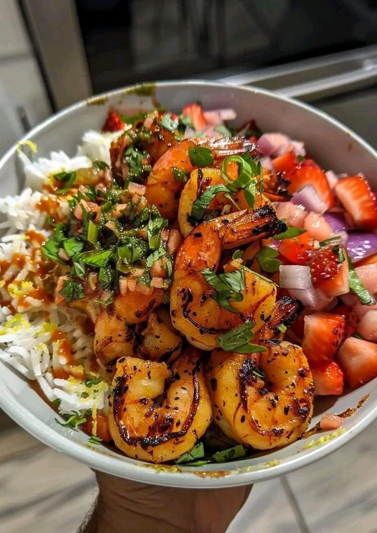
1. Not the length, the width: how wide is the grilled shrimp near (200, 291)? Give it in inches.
Best guess: 1.9 inches.
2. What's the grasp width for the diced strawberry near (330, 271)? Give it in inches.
About 0.8 inches.
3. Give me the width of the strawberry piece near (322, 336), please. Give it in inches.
Somewhere near 0.7 inches.
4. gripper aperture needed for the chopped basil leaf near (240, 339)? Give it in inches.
0.5 inches or so.
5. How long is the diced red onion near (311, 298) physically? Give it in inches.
around 0.9 inches
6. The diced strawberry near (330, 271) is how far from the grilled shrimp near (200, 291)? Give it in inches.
About 3.2 inches.
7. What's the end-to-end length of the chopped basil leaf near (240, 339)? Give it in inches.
That's around 0.9 inches.
